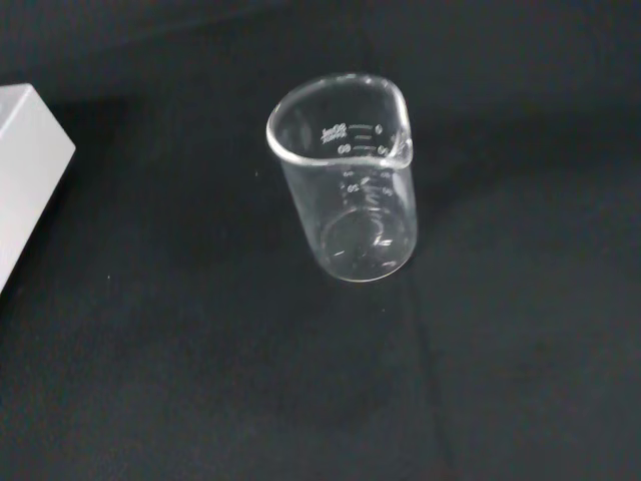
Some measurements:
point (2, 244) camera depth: 0.300 m
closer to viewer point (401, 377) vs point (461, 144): Point (401, 377)
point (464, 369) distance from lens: 0.235 m
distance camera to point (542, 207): 0.276 m
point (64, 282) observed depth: 0.303 m
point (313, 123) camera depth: 0.251 m
